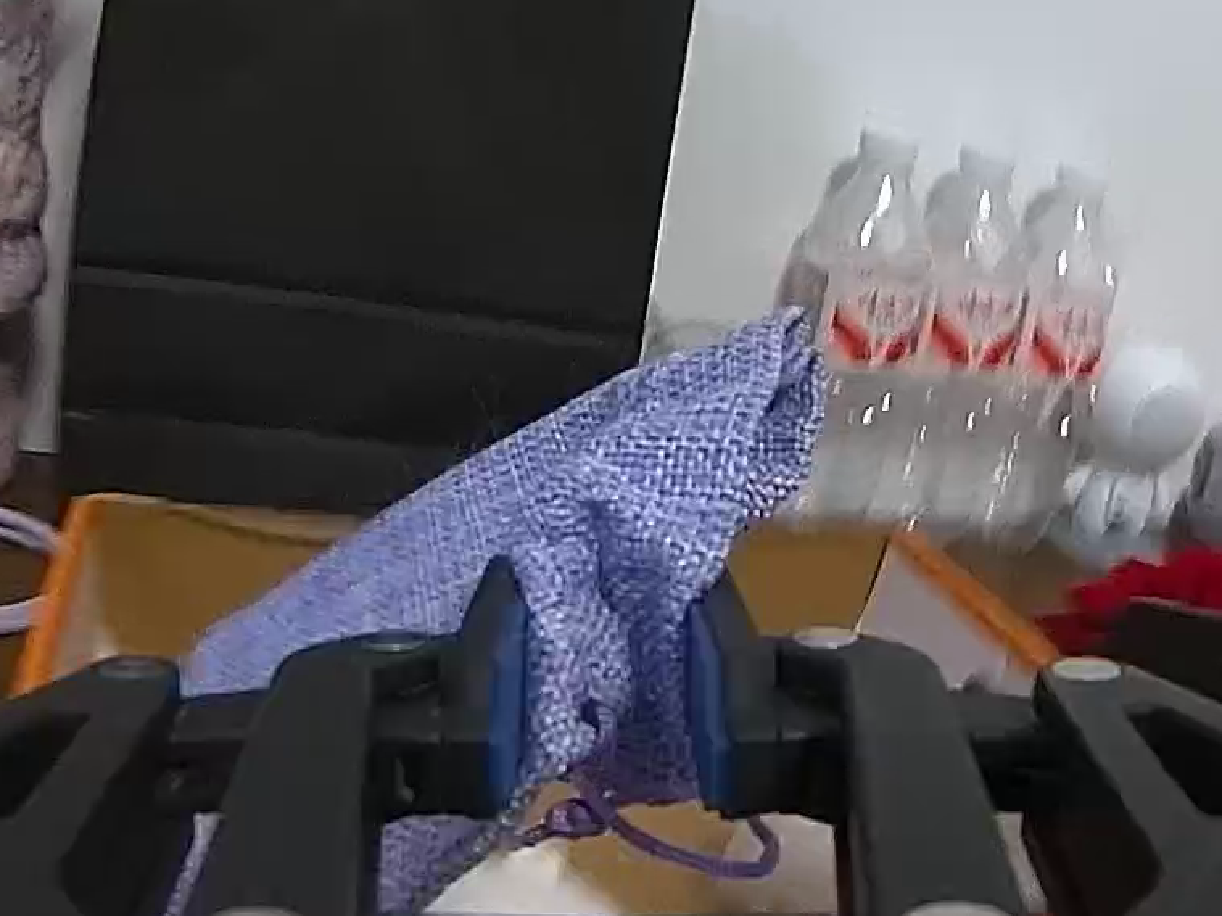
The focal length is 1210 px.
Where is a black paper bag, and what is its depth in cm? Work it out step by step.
Pixel: (375, 165)
Edges: (82, 142), (659, 225)
Span in pixels = sqrt((659 - 82)**2 + (225 - 142)**2) = 583 px
Physical span ~ 25.3 cm
Distance = focal length * physical span / span in pixels = 1210 * 25.3 / 583 = 52.5 cm
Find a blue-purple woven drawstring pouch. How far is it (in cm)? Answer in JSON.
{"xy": [619, 486], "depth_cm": 13.4}
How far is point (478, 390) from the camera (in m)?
0.53
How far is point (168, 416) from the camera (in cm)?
50.7
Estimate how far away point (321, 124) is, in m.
0.50
